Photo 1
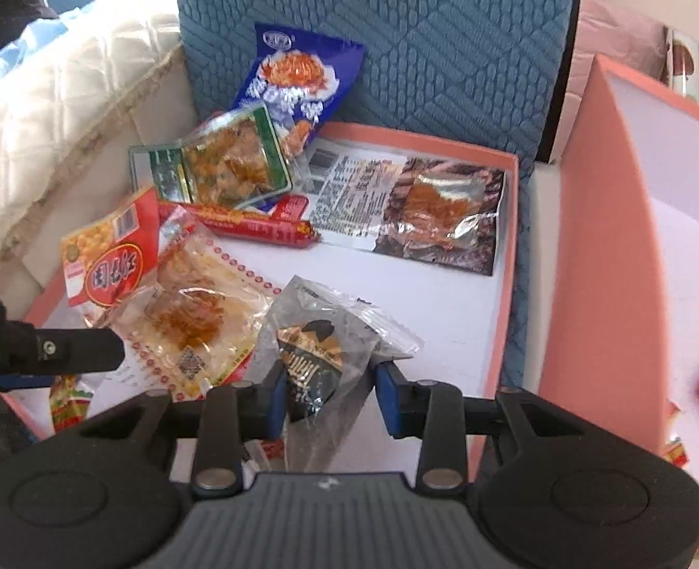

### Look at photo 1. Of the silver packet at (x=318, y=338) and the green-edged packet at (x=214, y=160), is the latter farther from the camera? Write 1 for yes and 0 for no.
1

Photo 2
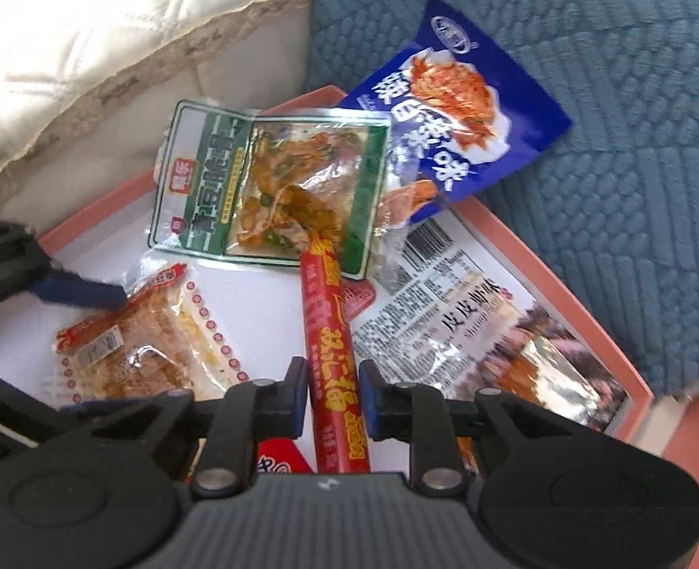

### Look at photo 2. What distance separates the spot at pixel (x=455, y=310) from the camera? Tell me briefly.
Its depth is about 21.6 centimeters.

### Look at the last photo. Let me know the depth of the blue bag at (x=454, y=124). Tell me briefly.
About 20.5 centimeters.

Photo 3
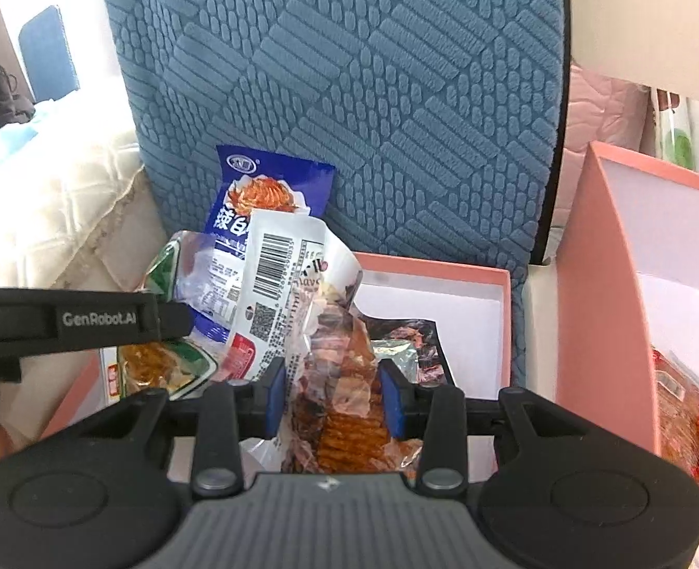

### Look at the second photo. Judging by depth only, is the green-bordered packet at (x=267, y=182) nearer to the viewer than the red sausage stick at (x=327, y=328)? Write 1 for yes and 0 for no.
0

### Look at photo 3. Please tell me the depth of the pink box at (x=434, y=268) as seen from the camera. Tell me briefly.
I'd say 30.9 centimeters.

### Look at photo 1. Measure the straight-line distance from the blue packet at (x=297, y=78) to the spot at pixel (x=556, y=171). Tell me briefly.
25.9 centimeters or so.

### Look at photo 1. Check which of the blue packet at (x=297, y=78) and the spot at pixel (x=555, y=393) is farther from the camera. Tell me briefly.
The blue packet at (x=297, y=78) sits farther back.

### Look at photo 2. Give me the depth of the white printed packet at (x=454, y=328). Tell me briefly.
Its depth is about 20.9 centimeters.

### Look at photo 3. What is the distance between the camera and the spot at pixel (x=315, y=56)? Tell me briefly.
23.3 centimeters from the camera.

